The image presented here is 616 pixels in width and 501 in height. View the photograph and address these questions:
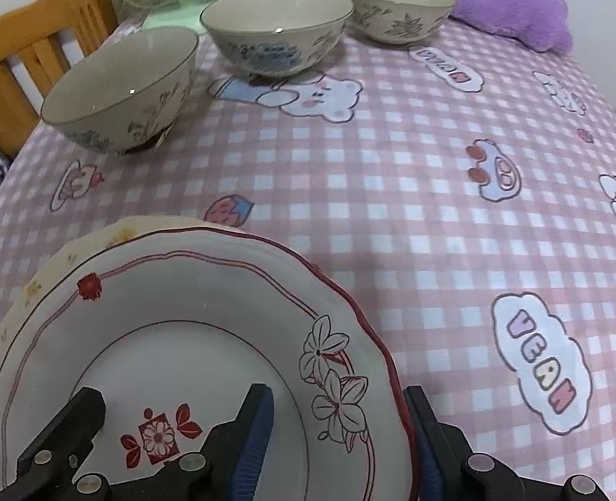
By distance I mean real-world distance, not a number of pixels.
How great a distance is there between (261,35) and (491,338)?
0.821ft

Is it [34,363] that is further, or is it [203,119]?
[203,119]

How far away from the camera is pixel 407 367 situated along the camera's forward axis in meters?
0.17

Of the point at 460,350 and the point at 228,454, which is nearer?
the point at 228,454

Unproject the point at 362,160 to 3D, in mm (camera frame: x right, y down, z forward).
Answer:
(37, -64, 243)

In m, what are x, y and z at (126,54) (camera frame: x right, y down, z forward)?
(-0.154, -0.171, 0.239)

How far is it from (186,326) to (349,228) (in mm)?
115

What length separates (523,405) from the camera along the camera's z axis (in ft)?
0.52

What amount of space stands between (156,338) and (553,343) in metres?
0.22

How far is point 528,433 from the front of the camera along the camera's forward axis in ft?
0.49

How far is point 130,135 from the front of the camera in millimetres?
211

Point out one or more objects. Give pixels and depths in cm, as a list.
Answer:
- white plate (177,336): 13.9 cm
- yellow plate (67,257): 16.2 cm

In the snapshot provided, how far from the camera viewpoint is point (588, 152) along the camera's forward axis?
266 millimetres

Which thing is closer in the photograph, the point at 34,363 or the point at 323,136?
the point at 34,363

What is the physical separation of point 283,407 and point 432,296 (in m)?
0.11

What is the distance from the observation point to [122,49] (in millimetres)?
236

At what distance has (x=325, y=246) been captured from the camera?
208 mm

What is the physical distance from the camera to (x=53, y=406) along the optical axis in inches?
4.69
